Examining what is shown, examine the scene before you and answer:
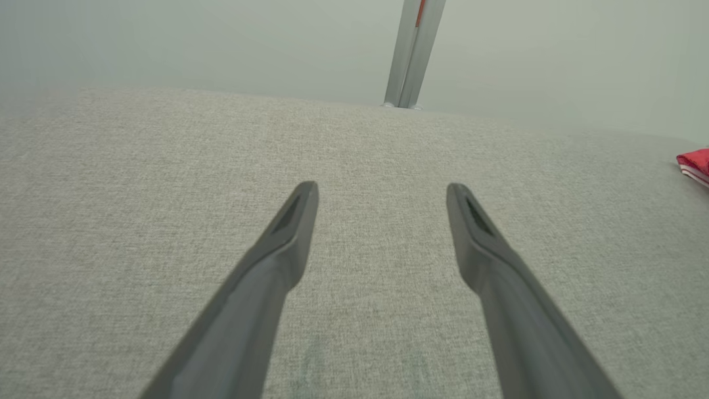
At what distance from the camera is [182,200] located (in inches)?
8.37

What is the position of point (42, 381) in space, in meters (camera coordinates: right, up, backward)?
(-0.128, -0.075, -0.134)

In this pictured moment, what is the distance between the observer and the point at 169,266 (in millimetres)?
178

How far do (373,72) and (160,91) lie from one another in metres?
0.413

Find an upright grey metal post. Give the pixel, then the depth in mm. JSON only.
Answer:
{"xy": [418, 29], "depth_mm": 588}

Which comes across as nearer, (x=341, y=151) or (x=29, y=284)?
(x=29, y=284)

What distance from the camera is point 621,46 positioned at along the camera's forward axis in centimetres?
63.5

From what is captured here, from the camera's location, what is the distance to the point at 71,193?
0.207 m

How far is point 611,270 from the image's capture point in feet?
0.701

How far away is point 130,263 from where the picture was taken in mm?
176

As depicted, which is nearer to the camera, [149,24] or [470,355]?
[470,355]

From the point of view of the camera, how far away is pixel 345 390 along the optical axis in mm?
146

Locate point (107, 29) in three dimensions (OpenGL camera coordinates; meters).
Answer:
(-0.433, 0.298, -0.541)

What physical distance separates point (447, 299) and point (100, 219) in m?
0.210

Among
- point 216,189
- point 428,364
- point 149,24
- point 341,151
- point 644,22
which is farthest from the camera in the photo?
point 644,22

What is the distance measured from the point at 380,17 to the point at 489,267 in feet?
1.989

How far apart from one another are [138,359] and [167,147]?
0.163 m

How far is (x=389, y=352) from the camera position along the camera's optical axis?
0.524 feet
